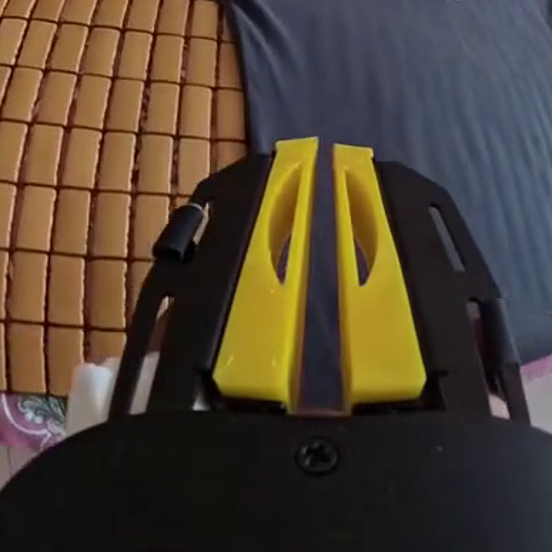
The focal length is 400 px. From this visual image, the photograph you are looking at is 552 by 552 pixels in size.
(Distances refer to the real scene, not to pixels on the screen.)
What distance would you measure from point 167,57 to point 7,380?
0.816 ft

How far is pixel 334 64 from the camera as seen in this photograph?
302 millimetres

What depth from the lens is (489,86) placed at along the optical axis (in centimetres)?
35.3

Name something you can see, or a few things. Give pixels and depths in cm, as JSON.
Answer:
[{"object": "flat gray shirt", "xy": [414, 42], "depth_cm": 33.2}]

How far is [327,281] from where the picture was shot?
278 millimetres

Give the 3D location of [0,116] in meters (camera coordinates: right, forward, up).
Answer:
(-0.198, 0.233, 0.093)

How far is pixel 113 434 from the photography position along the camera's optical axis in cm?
6.1

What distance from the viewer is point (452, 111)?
0.331m

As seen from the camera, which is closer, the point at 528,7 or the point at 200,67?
the point at 200,67

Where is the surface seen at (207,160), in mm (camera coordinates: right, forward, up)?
(-49, 268, 77)

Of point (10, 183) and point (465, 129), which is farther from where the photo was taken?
point (465, 129)

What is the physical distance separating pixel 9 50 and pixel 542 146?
0.520m

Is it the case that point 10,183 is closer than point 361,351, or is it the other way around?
point 361,351

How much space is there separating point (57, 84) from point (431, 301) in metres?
0.288

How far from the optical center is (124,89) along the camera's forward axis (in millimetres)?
259

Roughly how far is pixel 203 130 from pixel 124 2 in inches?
5.27

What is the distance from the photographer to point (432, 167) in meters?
0.315

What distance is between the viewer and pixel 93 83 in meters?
0.253
